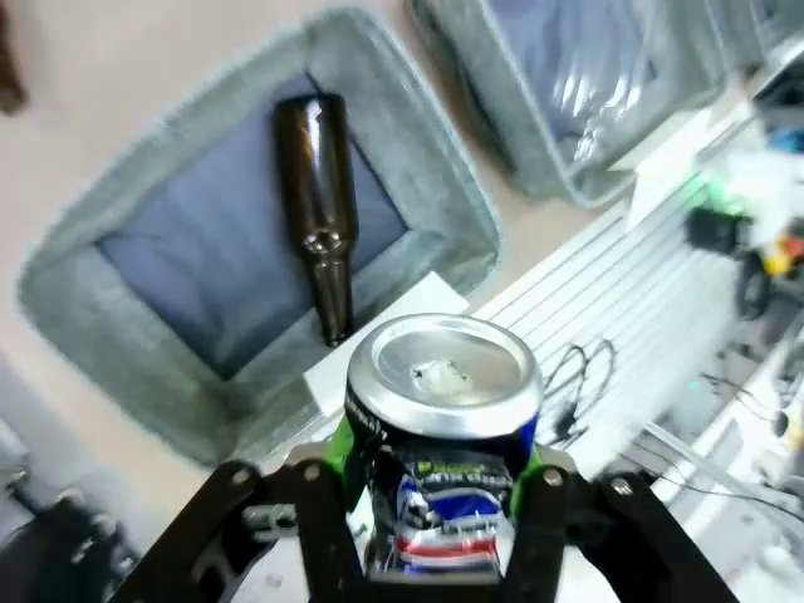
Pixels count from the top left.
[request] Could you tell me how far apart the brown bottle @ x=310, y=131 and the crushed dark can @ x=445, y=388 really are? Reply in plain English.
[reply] The actual distance between the brown bottle @ x=310, y=131 and the crushed dark can @ x=445, y=388 is close to 0.232 metres.
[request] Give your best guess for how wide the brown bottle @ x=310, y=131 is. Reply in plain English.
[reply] The brown bottle @ x=310, y=131 has a width of 0.049 metres.
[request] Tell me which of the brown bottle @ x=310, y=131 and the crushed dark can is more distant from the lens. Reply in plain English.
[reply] Given the brown bottle @ x=310, y=131 and the crushed dark can, the farther one from the lens is the brown bottle.
